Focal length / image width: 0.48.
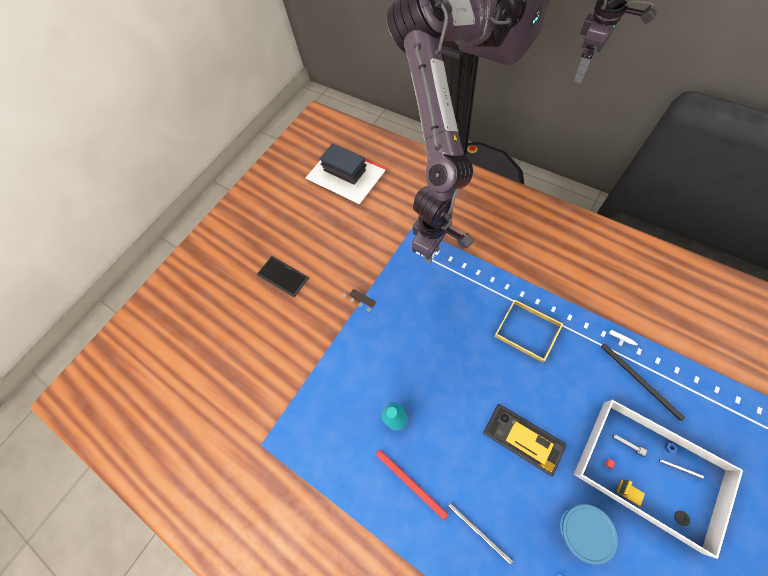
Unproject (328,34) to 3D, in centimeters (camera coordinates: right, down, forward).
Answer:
(-31.4, -143.5, 216.8)

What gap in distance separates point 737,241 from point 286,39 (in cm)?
250.7

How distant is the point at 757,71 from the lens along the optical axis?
126.3 centimetres

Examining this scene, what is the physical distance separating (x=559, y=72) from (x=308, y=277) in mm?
1401

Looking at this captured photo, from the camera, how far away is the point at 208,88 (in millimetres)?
2022

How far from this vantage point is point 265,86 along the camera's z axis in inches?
91.68

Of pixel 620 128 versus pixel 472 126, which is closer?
pixel 620 128

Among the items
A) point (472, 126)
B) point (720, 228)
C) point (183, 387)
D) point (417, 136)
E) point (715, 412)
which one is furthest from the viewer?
point (417, 136)

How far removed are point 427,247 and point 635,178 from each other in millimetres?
1213

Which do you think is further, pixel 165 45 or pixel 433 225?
pixel 165 45

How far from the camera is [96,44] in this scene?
153.0cm

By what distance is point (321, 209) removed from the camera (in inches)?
48.09

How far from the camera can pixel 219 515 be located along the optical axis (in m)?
0.891

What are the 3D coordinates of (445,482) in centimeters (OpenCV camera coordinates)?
(13.8, 43.7, 86.0)

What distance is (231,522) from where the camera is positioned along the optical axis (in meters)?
0.883

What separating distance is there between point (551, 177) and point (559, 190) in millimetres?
93

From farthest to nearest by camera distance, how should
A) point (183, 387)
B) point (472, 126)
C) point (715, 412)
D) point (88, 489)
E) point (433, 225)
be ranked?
1. point (472, 126)
2. point (88, 489)
3. point (183, 387)
4. point (715, 412)
5. point (433, 225)

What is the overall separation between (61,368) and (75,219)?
752 millimetres

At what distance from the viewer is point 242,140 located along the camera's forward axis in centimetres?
234.6

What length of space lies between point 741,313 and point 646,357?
280mm

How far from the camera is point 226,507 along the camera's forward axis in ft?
2.942

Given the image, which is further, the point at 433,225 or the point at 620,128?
the point at 620,128

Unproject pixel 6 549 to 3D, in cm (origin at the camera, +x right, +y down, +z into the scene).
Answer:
(-156.9, 108.7, 159.2)
